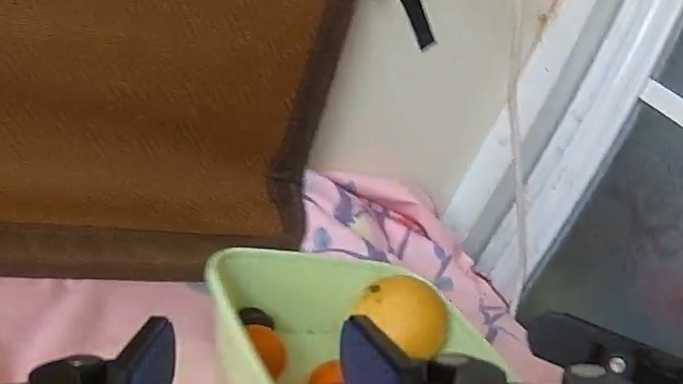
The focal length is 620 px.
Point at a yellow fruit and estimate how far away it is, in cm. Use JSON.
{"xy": [401, 306], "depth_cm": 36.7}
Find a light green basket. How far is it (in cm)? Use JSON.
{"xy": [309, 291], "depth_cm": 39.2}
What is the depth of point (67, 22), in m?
0.369
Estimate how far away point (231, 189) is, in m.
0.490
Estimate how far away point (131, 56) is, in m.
0.401
